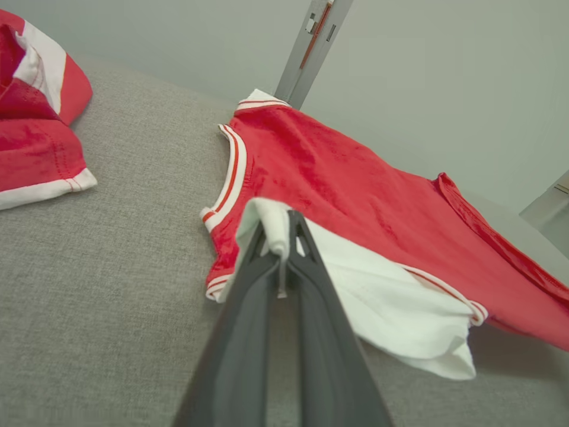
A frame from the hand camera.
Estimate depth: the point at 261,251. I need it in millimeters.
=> The camera is 84 millimeters from the point at 261,251.
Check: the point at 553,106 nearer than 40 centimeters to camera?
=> no
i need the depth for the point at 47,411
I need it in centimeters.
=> Estimated at 12.1 centimeters.
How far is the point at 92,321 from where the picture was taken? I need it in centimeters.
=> I'd say 14.8 centimeters.
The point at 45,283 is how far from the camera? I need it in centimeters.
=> Looks like 15.0 centimeters.
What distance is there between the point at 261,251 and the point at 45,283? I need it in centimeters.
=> Approximately 14.2 centimeters.
